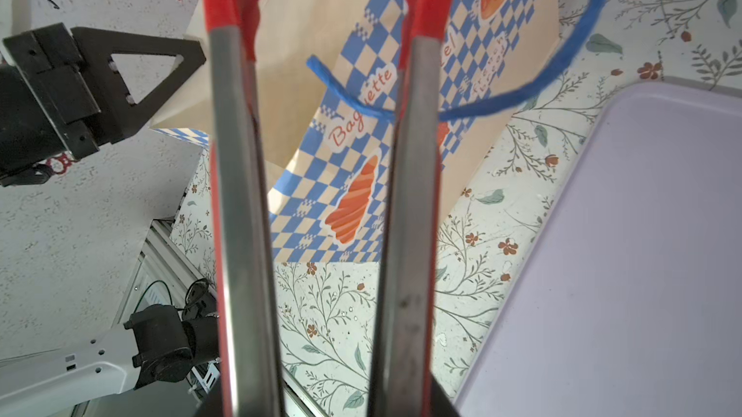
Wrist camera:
fingertip-to-lilac tray at pixel (636, 362) displacement	25.9 cm to the right, then 17.0 cm down, then 10.8 cm forward
